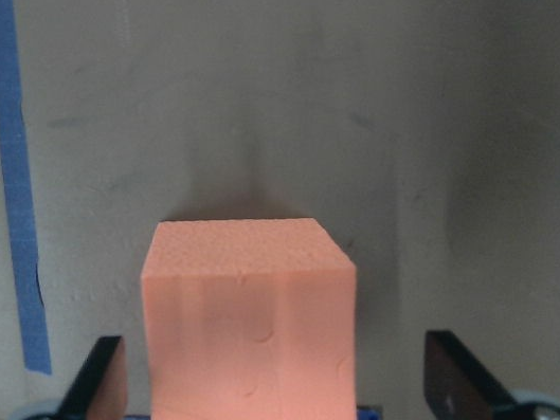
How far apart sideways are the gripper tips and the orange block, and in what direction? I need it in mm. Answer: 8 mm to the left
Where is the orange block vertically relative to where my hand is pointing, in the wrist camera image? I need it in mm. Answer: 26 mm up
